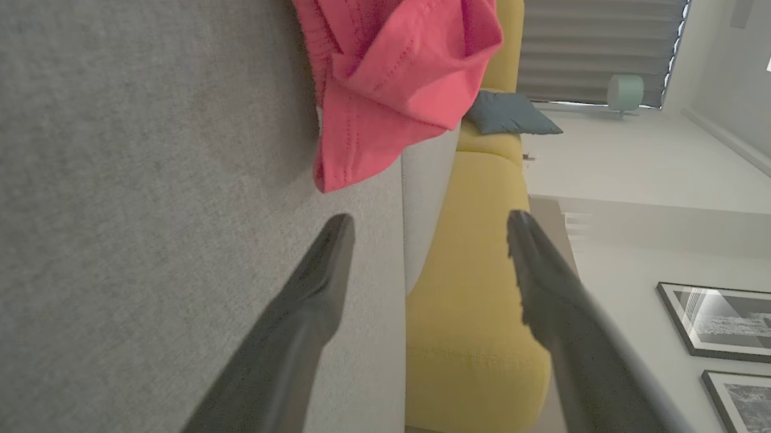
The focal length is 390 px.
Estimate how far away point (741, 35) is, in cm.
296.4
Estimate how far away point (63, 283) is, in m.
0.103
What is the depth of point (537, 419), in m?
1.016
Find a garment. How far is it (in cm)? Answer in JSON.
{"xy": [397, 29], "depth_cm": 15.3}
